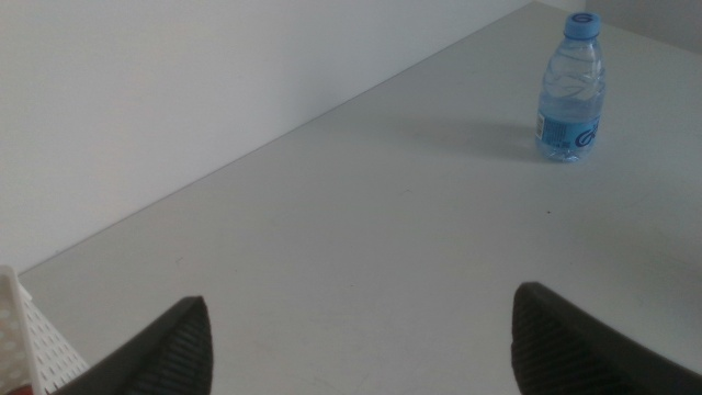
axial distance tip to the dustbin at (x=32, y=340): 0.197 meters
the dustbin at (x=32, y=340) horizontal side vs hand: Left
